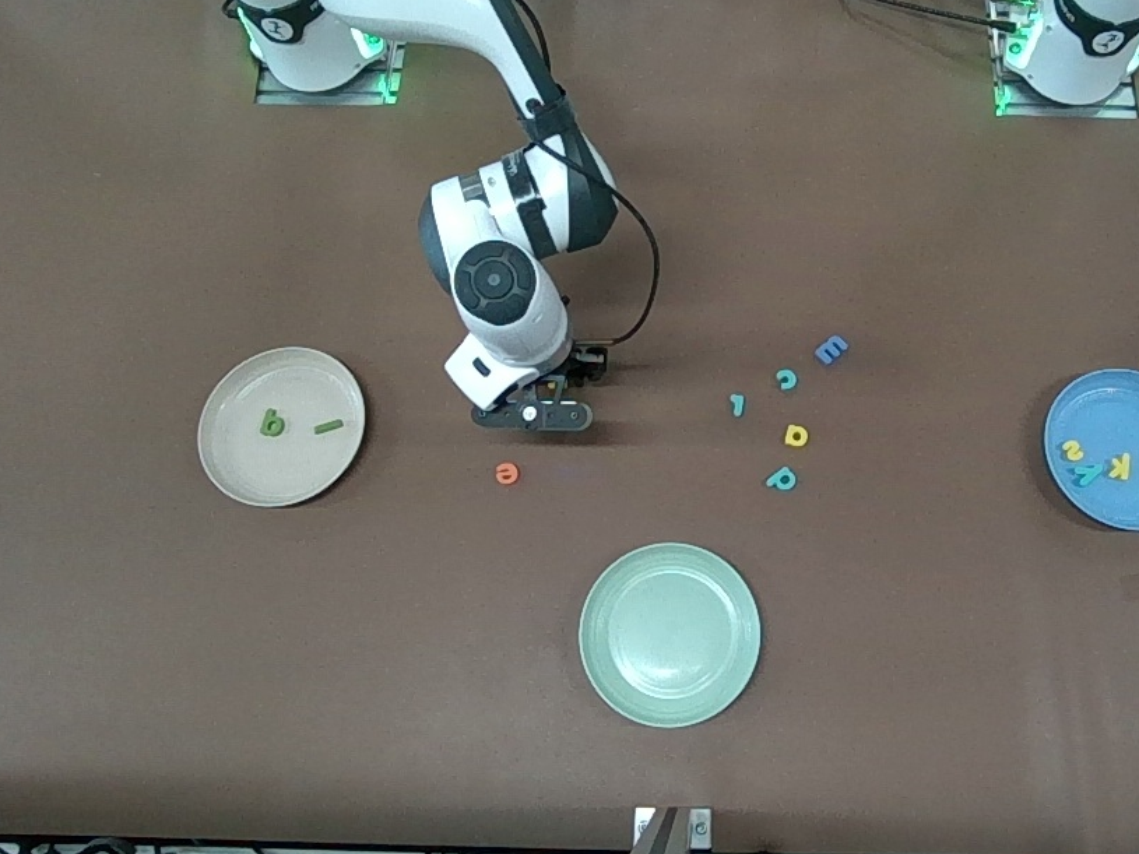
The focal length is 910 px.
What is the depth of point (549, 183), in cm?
81.3
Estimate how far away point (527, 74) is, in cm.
77.1
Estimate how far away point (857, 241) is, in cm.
119.5
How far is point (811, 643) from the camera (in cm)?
103.0
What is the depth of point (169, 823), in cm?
96.2
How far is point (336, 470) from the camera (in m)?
1.08
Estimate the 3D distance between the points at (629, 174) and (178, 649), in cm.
79.4
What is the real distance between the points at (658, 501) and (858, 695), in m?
0.31
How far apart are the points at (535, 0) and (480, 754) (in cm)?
102.2
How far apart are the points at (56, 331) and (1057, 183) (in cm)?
130.8
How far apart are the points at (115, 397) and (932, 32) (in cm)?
119.2
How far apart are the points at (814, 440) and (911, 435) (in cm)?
11.9
